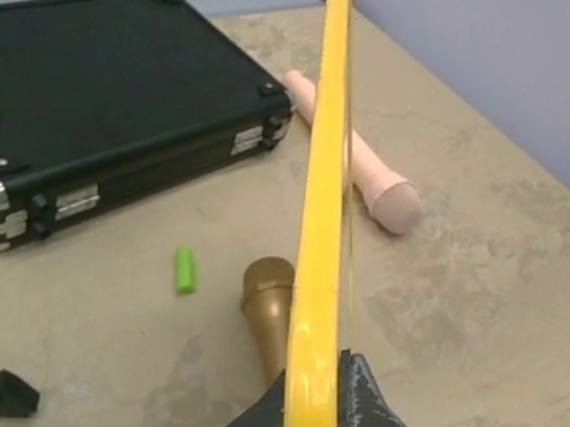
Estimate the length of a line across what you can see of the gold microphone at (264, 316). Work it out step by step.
Physical span ≈ 7.6 cm
Endpoints: (260, 358), (271, 256)
Apparent span = √((271 − 260)² + (358 − 256)²) = 103 px
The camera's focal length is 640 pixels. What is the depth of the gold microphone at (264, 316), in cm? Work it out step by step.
Depth = focal length × physical span ÷ apparent span = 640 × 7.6 ÷ 103 = 47.2 cm
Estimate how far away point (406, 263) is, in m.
0.595
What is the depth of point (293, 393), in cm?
7.9
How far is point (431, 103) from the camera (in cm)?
81.9
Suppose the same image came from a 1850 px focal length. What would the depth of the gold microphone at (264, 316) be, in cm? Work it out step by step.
Depth = focal length × physical span ÷ apparent span = 1850 × 7.6 ÷ 103 = 136.5 cm
